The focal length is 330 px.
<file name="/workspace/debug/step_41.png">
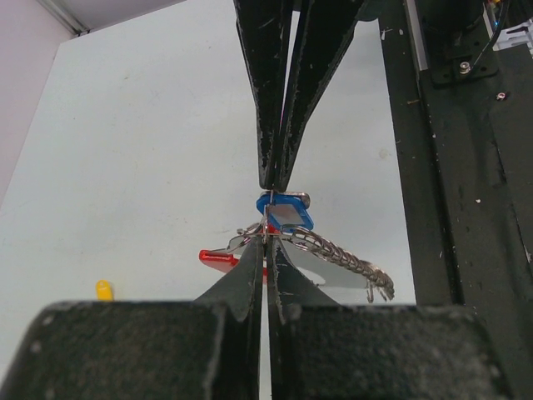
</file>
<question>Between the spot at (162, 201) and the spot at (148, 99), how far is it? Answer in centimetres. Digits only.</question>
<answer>22</answer>
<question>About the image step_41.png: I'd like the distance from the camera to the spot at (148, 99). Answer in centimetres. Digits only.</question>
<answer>58</answer>
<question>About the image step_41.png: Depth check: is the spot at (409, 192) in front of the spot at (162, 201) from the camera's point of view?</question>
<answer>yep</answer>
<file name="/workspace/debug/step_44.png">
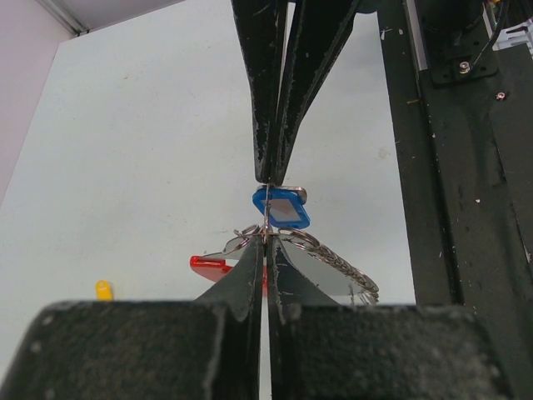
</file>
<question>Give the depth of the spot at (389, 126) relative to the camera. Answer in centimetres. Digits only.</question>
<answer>41</answer>
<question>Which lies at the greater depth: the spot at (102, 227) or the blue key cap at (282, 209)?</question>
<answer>spot at (102, 227)</answer>
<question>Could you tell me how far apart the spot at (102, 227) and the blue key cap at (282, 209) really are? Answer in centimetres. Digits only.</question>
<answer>44</answer>
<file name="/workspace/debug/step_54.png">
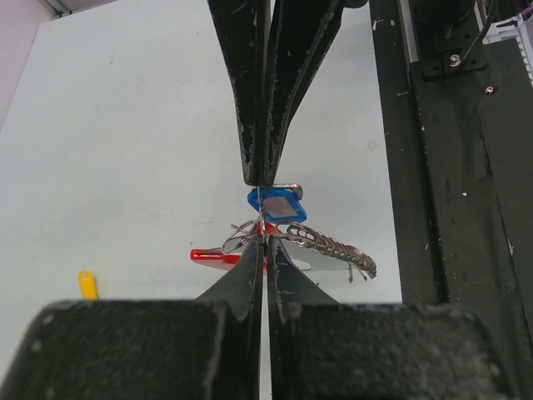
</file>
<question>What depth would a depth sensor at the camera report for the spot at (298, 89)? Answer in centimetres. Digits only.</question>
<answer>11</answer>
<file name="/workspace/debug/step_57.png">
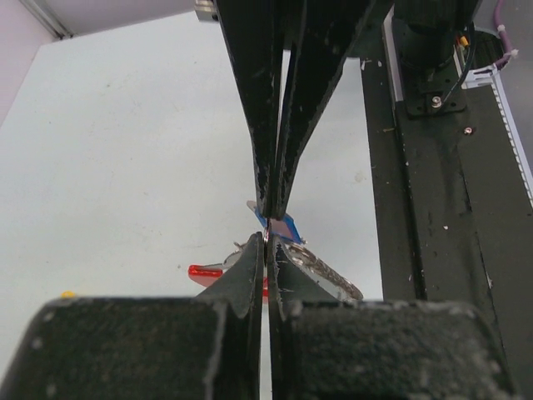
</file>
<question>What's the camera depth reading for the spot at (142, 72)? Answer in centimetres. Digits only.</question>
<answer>62</answer>
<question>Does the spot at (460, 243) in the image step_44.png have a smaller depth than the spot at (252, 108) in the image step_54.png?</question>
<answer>nope</answer>
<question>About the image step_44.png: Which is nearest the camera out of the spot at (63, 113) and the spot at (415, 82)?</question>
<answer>spot at (415, 82)</answer>
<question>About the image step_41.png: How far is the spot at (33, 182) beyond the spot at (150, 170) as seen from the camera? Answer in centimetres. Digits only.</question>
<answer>9</answer>
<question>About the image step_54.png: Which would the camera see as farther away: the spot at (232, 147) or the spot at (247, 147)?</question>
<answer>spot at (232, 147)</answer>
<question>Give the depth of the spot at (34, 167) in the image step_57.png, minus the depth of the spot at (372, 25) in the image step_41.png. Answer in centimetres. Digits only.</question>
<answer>9</answer>
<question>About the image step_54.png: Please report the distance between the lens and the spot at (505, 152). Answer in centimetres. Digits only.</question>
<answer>34</answer>
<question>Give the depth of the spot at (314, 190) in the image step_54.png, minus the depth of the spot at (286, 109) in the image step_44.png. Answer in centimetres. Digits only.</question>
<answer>29</answer>
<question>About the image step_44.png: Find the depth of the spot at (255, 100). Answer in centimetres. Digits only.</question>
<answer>11</answer>
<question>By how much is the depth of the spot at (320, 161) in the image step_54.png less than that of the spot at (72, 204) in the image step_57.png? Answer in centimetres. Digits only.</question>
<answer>10</answer>
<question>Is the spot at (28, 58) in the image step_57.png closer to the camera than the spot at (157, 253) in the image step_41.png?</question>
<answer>nope</answer>
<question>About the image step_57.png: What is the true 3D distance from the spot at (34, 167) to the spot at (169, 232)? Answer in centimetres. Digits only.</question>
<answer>32</answer>
